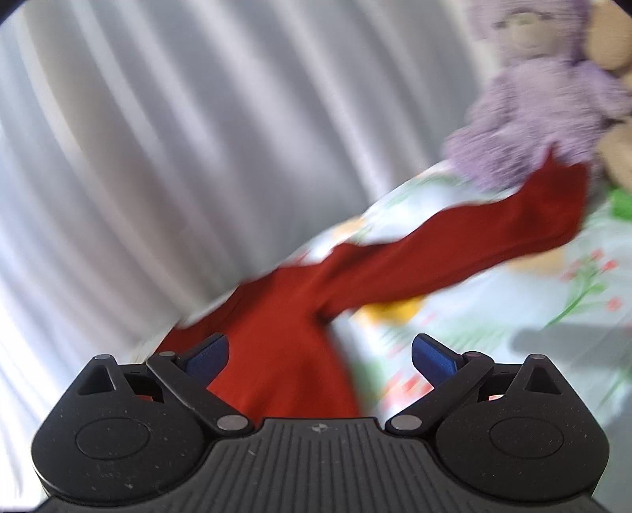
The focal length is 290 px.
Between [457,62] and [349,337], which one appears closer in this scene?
[349,337]

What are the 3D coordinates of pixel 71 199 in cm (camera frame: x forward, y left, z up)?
(48.6, 56.8, 15.9)

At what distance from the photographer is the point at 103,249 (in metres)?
0.556

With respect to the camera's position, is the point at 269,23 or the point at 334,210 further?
the point at 334,210

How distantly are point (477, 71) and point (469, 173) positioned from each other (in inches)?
11.96

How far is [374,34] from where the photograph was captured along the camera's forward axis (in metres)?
0.412

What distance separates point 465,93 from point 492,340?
527 millimetres

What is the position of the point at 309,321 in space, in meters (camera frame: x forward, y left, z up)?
(0.353, 0.011, -0.064)

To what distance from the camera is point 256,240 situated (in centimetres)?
62.5

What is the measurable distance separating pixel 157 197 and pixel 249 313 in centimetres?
32.4

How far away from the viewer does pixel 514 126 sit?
12.91 inches

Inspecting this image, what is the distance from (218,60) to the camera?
42.6 centimetres

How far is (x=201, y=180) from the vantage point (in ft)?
1.770

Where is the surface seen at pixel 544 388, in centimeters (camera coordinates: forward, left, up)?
(6.5, -6.9, -3.7)

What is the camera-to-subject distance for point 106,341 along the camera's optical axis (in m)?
0.686

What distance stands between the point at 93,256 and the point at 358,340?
639 millimetres

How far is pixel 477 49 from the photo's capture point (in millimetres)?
403

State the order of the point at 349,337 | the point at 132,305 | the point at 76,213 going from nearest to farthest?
the point at 349,337 → the point at 76,213 → the point at 132,305

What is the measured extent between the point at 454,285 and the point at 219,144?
0.478 meters

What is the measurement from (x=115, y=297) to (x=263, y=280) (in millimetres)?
420

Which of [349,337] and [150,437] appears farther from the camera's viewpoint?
[349,337]

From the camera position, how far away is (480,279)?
0.256 meters

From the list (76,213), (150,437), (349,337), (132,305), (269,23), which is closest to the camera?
(150,437)
